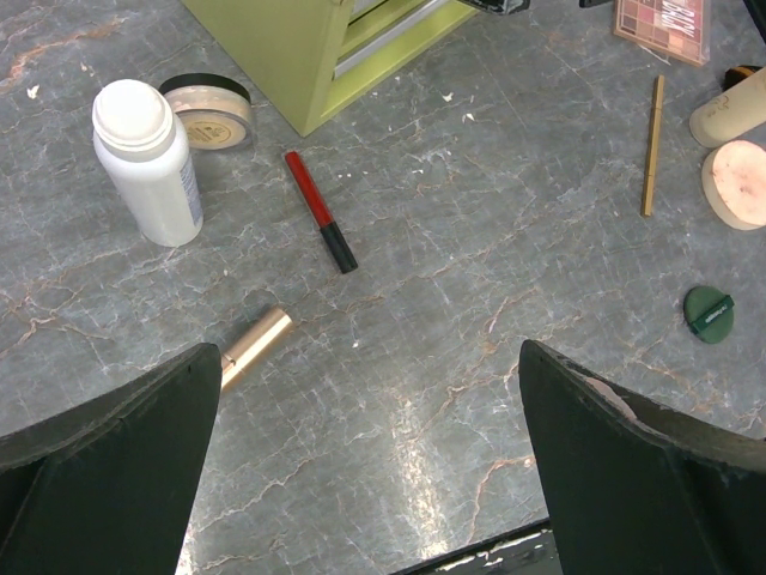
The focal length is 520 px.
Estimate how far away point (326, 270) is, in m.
0.388
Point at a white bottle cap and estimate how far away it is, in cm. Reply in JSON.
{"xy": [132, 113], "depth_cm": 22.5}
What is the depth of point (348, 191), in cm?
40.4
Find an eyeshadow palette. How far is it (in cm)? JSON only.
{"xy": [663, 24], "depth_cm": 51.9}
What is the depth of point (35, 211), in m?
0.345
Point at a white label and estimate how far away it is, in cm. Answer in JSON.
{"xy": [188, 174], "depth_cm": 27.9}
